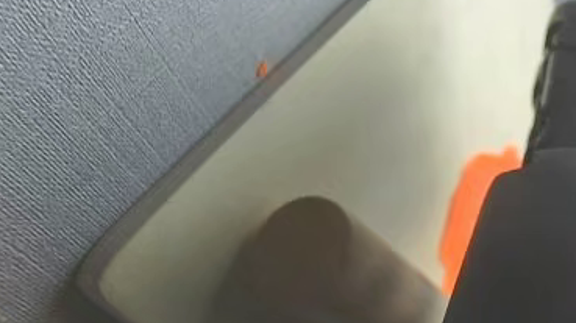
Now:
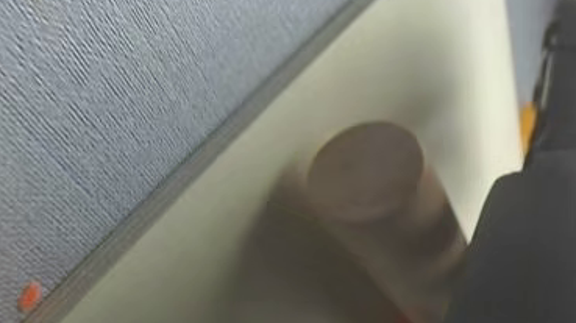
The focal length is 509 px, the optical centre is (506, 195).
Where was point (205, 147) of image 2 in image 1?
[354, 0]
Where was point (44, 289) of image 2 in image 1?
[270, 68]
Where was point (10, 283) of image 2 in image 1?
[256, 57]
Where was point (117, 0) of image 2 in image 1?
out of view
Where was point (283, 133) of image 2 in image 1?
[400, 0]
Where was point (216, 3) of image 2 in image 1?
out of view
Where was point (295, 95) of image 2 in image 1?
out of view
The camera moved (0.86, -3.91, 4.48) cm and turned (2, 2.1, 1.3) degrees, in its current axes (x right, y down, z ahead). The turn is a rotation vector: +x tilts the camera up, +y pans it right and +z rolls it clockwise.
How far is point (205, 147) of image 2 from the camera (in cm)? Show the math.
In image 1: (354, 0)
Lens distortion: small
With the camera's turn undone = (354, 0) rotated by (-2, -2.1, -1.3) degrees = (331, 22)
Parallax in x = 331 − 205 = 126 px
Pixels from centre = 331 − 506 = -175 px
Depth = (focal length × move right − pixels from centre × move ahead) ÷ parallax = (509 × 0.86 − (-175) × 4.48) ÷ 126 = (437.74 − (-784)) ÷ 126 = 1221.74 ÷ 126 = 9.7 cm
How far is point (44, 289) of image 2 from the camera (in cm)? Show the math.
In image 1: (270, 68)
Lens distortion: too large to triangulate
Depth by eye ≈ 7.4 cm
